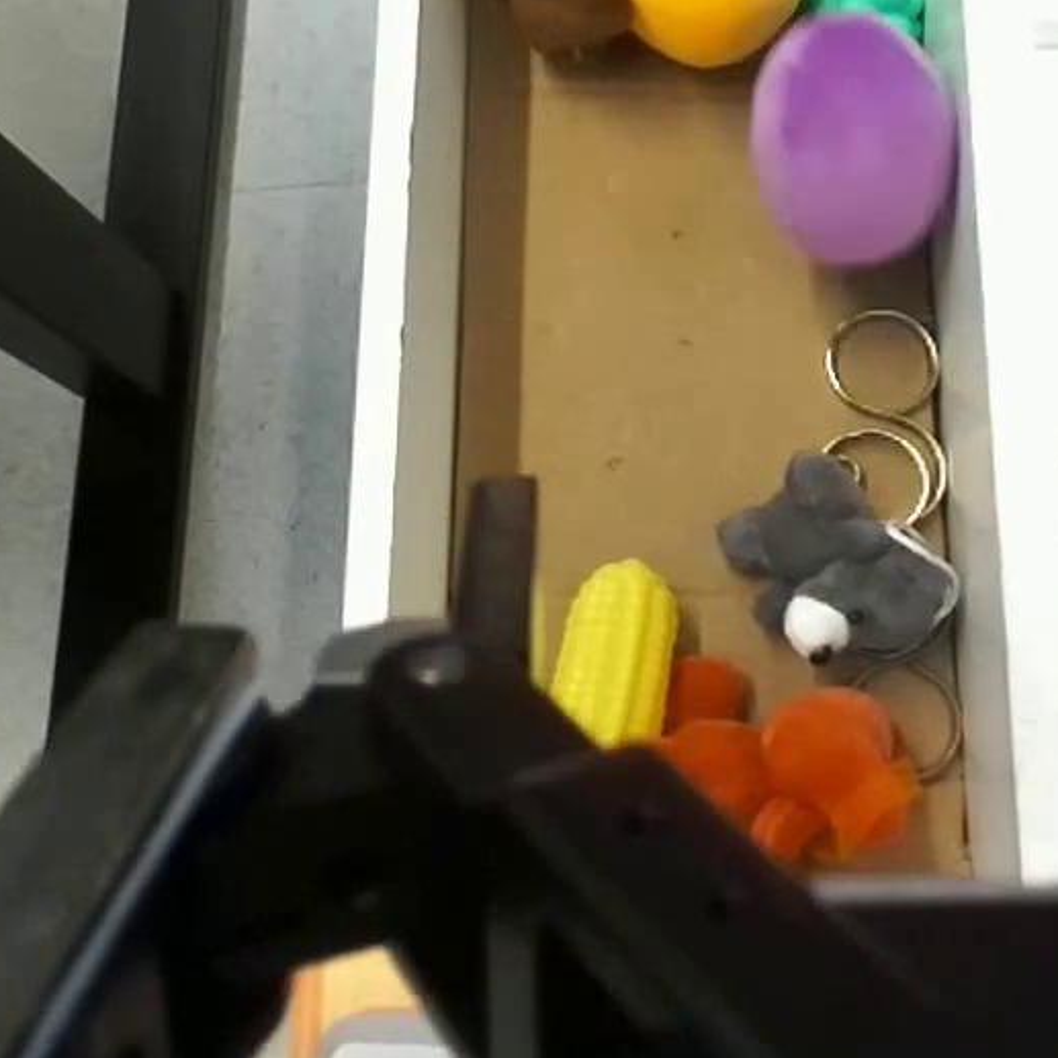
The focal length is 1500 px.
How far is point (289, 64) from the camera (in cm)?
115.5
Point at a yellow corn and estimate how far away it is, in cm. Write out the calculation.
Pixel: (614, 657)
Edges: (562, 644), (667, 661)
Size in the image = √((667 - 562)² + (661 - 644)²) = 106 px
True size ≈ 3.0 cm
Distance = focal length · true size / size in the image = 1500 · 3.0 / 106 = 42.5 cm
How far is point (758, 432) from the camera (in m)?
0.466
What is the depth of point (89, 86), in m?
1.173
